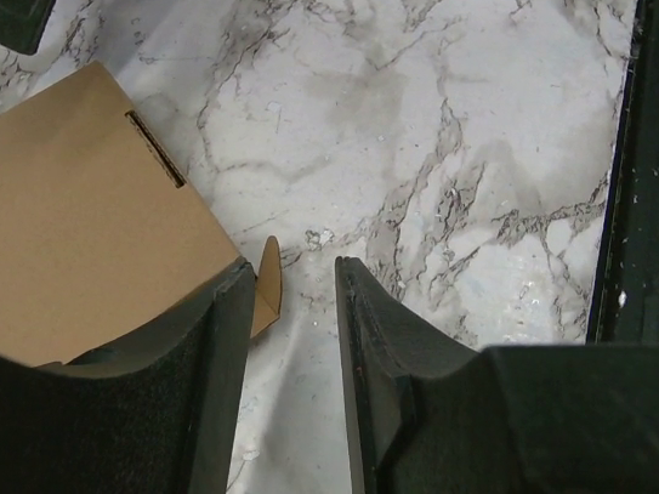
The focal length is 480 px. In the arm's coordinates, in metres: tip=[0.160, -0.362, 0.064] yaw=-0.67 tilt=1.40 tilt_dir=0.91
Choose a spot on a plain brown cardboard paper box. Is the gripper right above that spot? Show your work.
Plain brown cardboard paper box: pixel (68, 233)
Spot straight below the gripper: (310, 319)
Gap right in the image ≈ -0.092 m
Gap up in the image ≈ 0.027 m
Image right, in the arm's axes = (cos(yaw), sin(yaw)) = (cos(-0.67), sin(-0.67)) = (0.784, -0.621)
Image up, in the arm's axes = (-sin(yaw), cos(yaw)) = (0.621, 0.784)
Move = gap right * image right + gap up * image up = -0.092 * (0.784, -0.621) + 0.027 * (0.621, 0.784) = (-0.055, 0.078) m
New position = tip + move = (0.160, -0.362) + (-0.055, 0.078) = (0.105, -0.284) m
Length of the move = sqrt((-0.055)^2 + 0.078^2) = 0.095 m
Lined up (within 0.02 m)? 0.095 >= 0.02, so no
